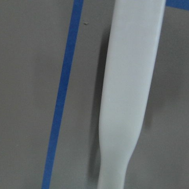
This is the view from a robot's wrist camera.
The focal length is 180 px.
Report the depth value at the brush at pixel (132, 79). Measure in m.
0.157 meters
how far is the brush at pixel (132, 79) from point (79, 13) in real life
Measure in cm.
9.4 centimeters
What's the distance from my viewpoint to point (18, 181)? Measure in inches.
9.4 inches
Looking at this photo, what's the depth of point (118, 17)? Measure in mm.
151 millimeters
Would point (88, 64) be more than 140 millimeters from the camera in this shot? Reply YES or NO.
YES
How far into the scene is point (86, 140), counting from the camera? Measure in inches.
8.7 inches
